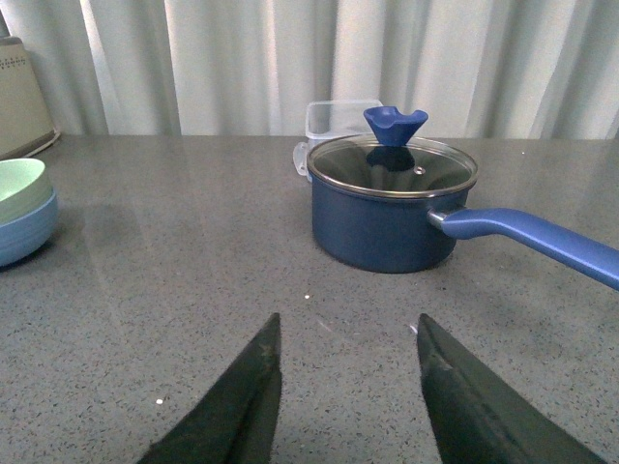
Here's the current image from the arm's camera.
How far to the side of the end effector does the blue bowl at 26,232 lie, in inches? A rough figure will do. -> left 11 in
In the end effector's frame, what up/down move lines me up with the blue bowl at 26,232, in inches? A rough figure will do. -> down 4 in
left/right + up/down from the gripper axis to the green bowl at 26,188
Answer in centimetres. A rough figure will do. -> left 27 cm, then down 7 cm
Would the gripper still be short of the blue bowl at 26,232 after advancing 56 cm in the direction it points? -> no
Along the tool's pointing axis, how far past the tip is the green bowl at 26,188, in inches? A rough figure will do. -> 10 in
